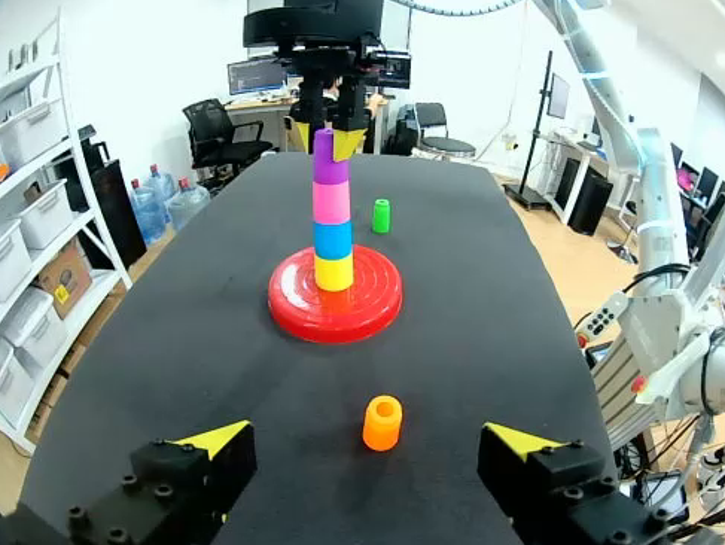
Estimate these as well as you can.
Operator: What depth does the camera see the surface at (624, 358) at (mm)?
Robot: 433 millimeters.
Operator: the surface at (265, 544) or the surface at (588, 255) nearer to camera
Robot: The surface at (265, 544).
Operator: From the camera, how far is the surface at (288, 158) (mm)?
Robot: 867 millimeters.
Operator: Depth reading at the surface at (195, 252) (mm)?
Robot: 485 millimeters.
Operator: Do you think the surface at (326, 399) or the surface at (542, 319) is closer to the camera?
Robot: The surface at (326, 399).
